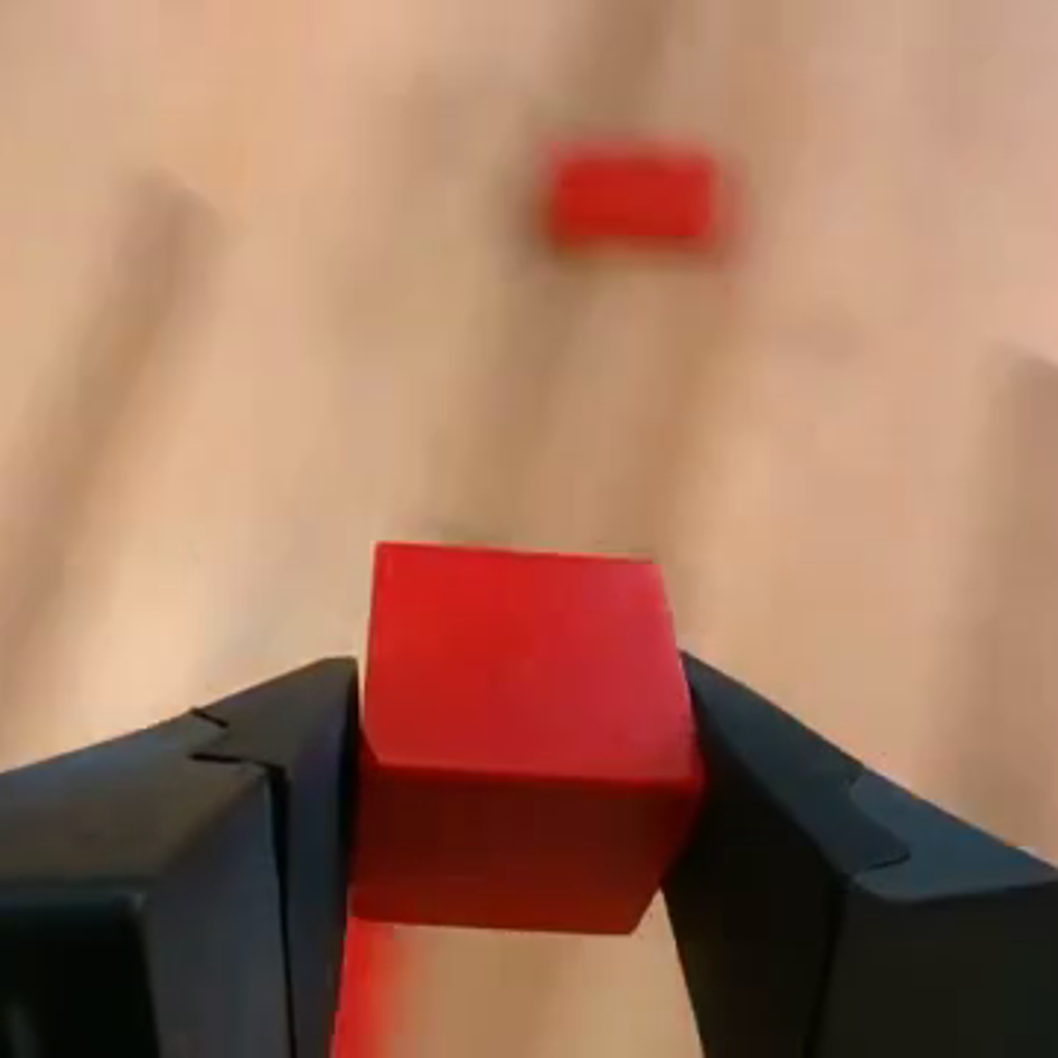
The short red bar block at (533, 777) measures 0.030 m across.
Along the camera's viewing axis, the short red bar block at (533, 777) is 0.083 m out.
